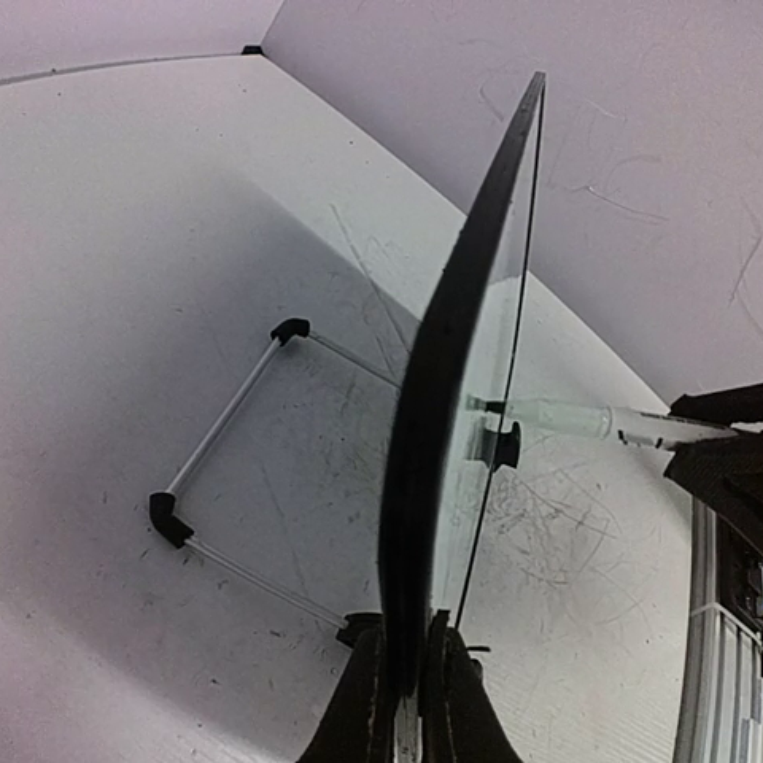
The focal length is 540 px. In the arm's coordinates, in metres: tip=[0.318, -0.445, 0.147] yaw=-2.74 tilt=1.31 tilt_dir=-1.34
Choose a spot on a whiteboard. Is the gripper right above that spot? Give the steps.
Whiteboard: at (450, 366)
Where the gripper would land: (225, 720)
Gap right in the picture ≈ -0.033 m (measured parallel to the ground, though from here the point appears right of the landing spot)
Gap up in the picture ≈ 0.005 m
Picture right, in the arm's axes = (cos(yaw), sin(yaw)) = (cos(-2.74), sin(-2.74)) = (-0.920, -0.391)
Picture up, in the arm's axes = (-sin(yaw), cos(yaw)) = (0.391, -0.920)
Move = gap right × picture right + gap up × picture up = -0.033 × (-0.920, -0.391) + 0.005 × (0.391, -0.920) = (0.032, 0.008) m
Target = tip + move = (0.318, -0.445) + (0.032, 0.008) = (0.350, -0.437) m
Length of the move = √(0.032² + 0.008²) = 0.033 m
Lined up (within 0.02 m)? 0.033 ≥ 0.02, so no
